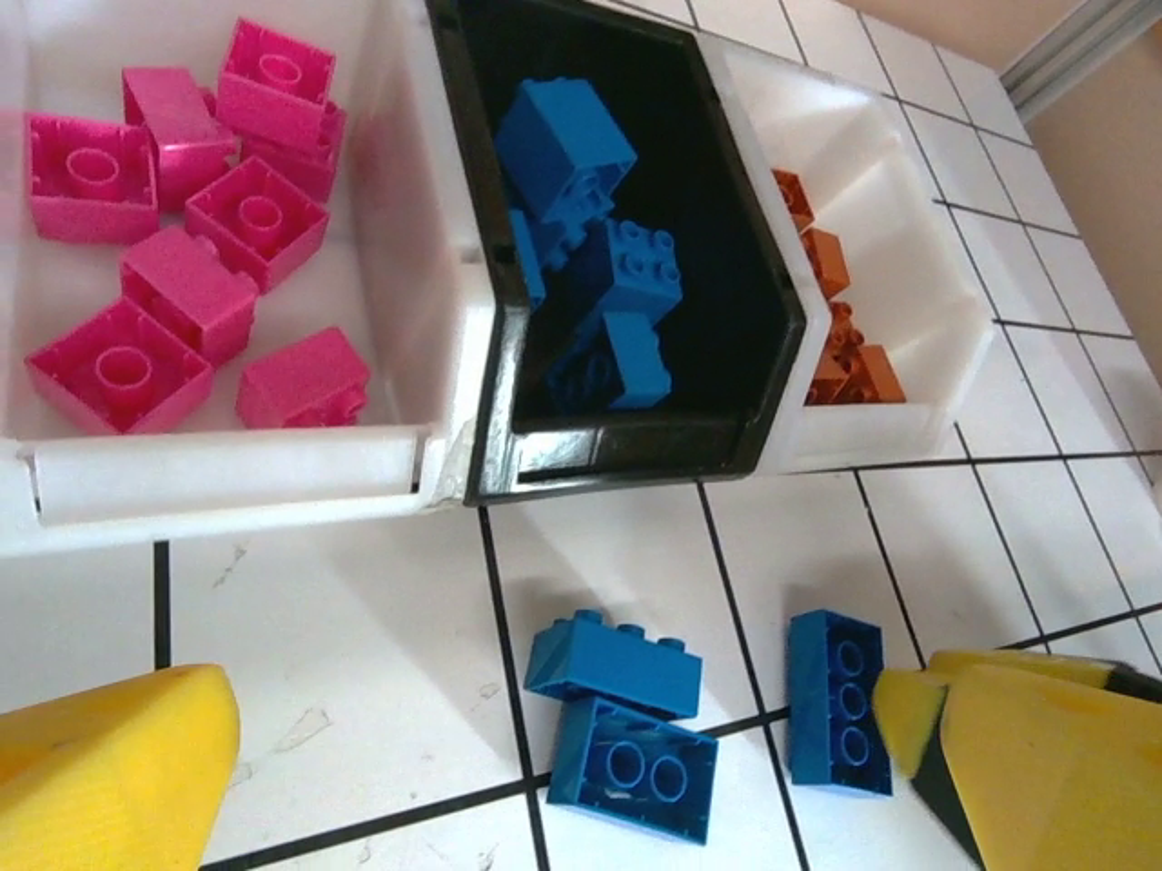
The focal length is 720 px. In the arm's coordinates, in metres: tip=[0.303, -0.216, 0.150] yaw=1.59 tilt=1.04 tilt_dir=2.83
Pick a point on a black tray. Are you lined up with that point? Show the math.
Black tray: pixel (636, 456)
Spot straight below the gripper: (347, 763)
Gap right in the picture ≈ 0.075 m
Gap up in the picture ≈ 0.099 m
Picture right, in the arm's axes = (cos(yaw), sin(yaw)) = (cos(1.59), sin(1.59)) = (-0.019, 1.000)
Picture up, in the arm's axes = (-sin(yaw), cos(yaw)) = (-1.000, -0.019)
Move = gap right × picture right + gap up × picture up = 0.075 × (-0.019, 1.000) + 0.099 × (-1.000, -0.019) = (-0.100, 0.073) m
Goal = tip + move = (0.303, -0.216) + (-0.100, 0.073) = (0.203, -0.143) m
Distance to move = √((-0.100)² + 0.073²) = 0.124 m
Lined up (within 0.02 m)? 0.124 ≥ 0.02, so no
